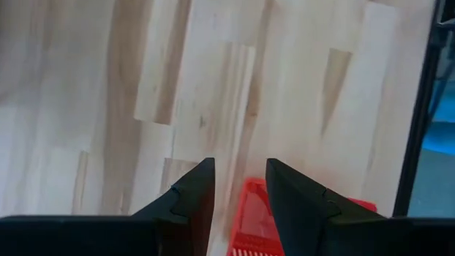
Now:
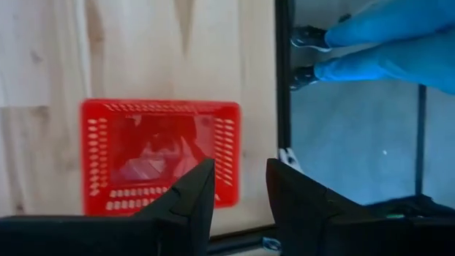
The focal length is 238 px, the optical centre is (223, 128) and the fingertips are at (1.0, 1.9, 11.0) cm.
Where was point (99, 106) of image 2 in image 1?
[256, 184]
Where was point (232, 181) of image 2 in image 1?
out of view
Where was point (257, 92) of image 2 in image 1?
[381, 182]
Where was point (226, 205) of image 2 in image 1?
out of view
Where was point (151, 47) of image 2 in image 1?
[294, 126]
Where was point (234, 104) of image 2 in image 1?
[373, 205]
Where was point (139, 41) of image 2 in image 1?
[285, 120]
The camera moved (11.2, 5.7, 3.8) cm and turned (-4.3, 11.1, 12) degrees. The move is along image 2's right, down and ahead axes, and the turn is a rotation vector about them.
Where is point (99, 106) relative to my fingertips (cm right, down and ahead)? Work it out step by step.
Same point in image 1: (256, 184)
Lens distortion: small
Without the rotation = (256, 184) rotated by (4.3, -11.1, -12) degrees = (219, 162)
Shift in x = 219 - 99 = 120 px
Pixels from centre = 219 - 223 = -4 px
Depth = (focal length * move right - pixels from centre * move ahead) / shift = (238 * 11.2 - (-4) * 3.8) / 120 = (2665.6 - (-15.2)) / 120 = 2680.8 / 120 = 22.3 cm
Right of the camera = (x - centre x) * depth / focal length = (99 - 223) * 22.3 / 238 = -11.6 cm
Down from the camera = (y - centre y) * depth / focal length = (106 - 128) * 22.3 / 238 = -2.1 cm
Offset = (right, down, depth) - fingertips = (-11.6, -2.1, 22.3) - (1.0, 1.9, 11.0) = (-12.6, -4.0, 11.3) cm
Between the fingers? no
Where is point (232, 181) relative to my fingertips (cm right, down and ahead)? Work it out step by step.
Same point in image 1: out of view, so can't triangulate
Depth by eye ~ 26.8 cm
Right of the camera = (x - centre x) * depth / focal length = (232 - 223) * 26.8 / 238 = 1.0 cm
Down from the camera = (y - centre y) * depth / focal length = (181 - 128) * 26.8 / 238 = 6.0 cm
Offset = (right, down, depth) - fingertips = (1.0, 6.0, 26.8) - (1.0, 1.9, 11.0) = (0.0, 4.1, 15.8) cm
Between the fingers? no
